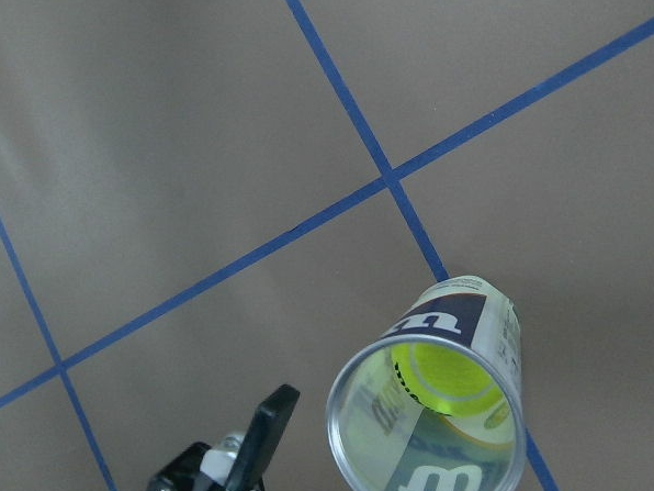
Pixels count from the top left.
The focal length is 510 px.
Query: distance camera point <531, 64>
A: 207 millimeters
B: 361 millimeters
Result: B
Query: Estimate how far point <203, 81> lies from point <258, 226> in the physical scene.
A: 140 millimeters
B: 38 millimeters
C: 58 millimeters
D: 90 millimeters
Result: A
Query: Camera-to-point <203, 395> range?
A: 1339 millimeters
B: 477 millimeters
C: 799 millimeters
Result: B
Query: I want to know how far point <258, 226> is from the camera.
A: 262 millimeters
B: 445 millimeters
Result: B
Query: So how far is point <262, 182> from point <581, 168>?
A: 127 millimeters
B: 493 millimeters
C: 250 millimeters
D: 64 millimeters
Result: C
